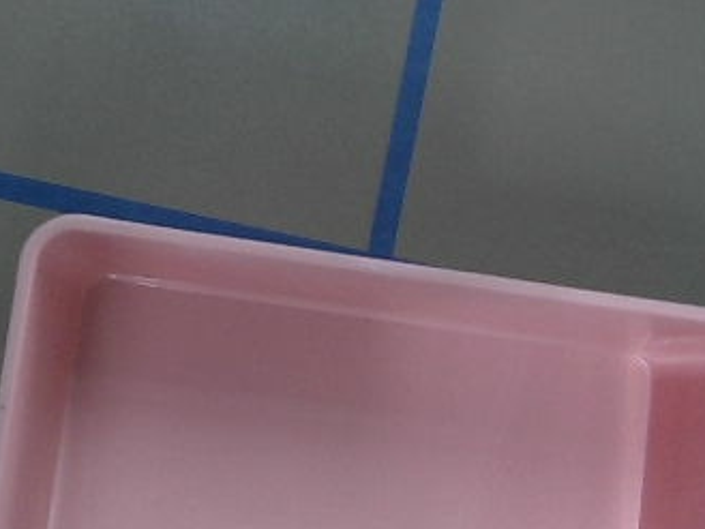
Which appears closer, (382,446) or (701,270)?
(382,446)

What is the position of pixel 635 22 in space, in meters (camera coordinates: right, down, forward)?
(0.113, -0.098, 0.416)

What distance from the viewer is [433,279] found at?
0.288m

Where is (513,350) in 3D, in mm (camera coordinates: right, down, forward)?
(61, 33, 394)

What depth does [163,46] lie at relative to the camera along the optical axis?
0.377 metres

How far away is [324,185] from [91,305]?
0.331ft

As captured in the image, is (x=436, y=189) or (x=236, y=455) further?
(x=436, y=189)

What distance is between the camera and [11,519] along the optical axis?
0.289m

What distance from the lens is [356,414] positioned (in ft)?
1.250

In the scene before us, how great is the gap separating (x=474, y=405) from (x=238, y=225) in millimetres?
113

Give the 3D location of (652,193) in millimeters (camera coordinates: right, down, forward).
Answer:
(118, -28, 412)

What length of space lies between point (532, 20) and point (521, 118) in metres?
0.041

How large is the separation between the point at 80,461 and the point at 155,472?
0.028 m

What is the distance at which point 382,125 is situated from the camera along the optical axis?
1.288 feet

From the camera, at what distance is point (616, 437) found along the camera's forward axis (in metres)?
0.401

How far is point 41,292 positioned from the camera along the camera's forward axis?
0.281 meters

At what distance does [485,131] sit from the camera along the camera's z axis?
40.0 centimetres

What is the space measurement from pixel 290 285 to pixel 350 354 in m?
0.057

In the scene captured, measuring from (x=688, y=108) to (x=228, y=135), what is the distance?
18.6cm

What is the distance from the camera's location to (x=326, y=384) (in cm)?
37.9
